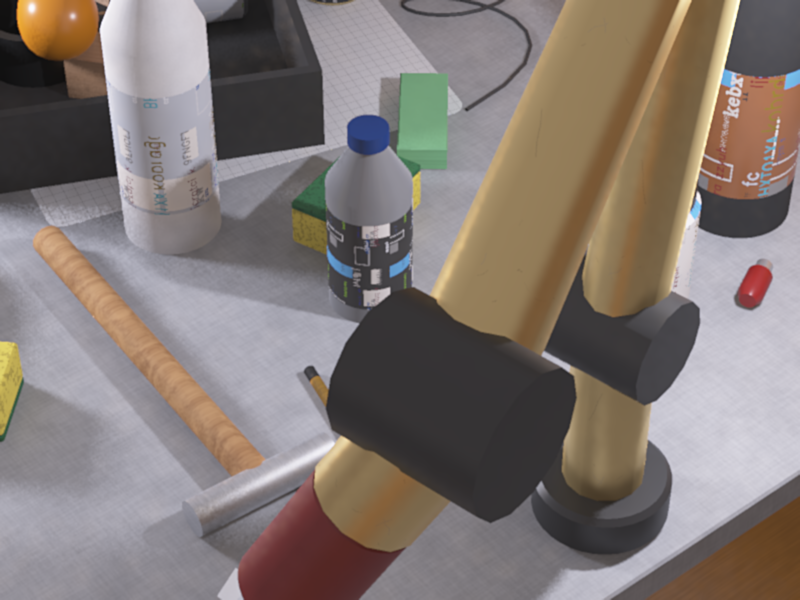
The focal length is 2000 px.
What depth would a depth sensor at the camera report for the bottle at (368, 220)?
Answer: 4.7 ft.
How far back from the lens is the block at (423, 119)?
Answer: 5.4 ft.
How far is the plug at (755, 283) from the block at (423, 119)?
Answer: 1.0 ft.
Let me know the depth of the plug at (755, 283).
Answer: 4.9 ft.
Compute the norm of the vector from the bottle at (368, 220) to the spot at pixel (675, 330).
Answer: 0.9 ft.
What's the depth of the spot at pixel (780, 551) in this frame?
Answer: 7.0 ft.
